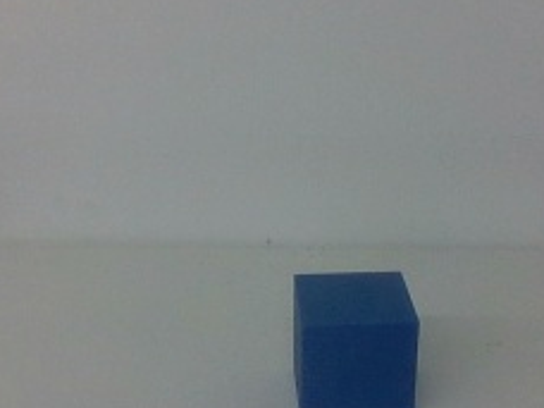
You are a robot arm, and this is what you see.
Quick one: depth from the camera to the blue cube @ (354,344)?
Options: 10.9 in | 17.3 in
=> 17.3 in
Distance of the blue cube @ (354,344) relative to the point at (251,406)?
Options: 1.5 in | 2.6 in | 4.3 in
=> 2.6 in
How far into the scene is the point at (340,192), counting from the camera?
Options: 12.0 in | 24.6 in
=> 24.6 in
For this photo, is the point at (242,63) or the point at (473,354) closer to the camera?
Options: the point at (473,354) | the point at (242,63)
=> the point at (473,354)
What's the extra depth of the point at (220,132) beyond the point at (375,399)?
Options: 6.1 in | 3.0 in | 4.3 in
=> 6.1 in
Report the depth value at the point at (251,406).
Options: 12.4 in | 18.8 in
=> 18.8 in
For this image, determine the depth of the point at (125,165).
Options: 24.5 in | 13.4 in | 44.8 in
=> 24.5 in
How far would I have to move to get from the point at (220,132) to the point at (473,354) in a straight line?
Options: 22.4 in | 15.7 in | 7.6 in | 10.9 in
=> 7.6 in
